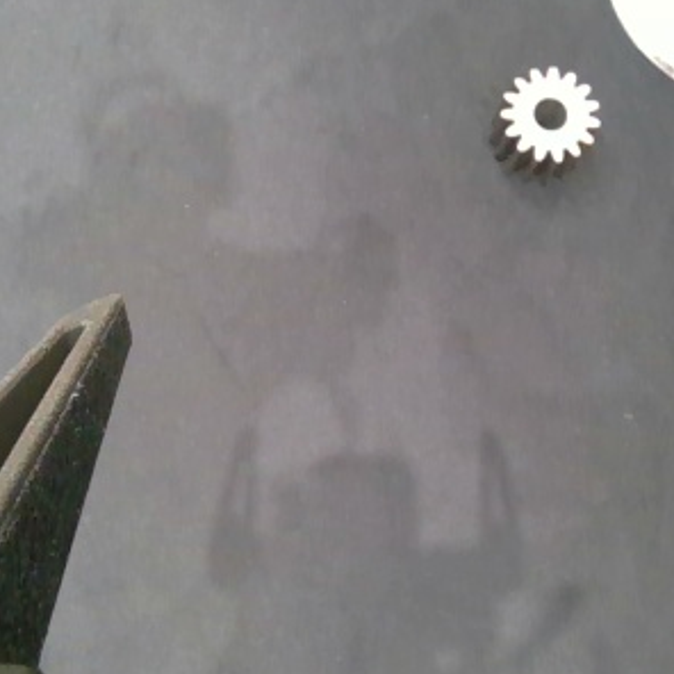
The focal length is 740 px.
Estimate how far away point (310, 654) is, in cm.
30.8
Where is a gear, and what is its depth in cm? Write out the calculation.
Pixel: (545, 121)
Endpoints: (533, 171), (562, 75)
Size in pixels = √((562 − 533)² + (171 − 75)²) = 100 px
Actual size ≈ 4.3 cm
Distance = focal length × actual size ÷ size in pixels = 740 × 4.3 ÷ 100 = 31.8 cm
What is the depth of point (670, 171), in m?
0.34
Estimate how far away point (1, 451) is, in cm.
9.2
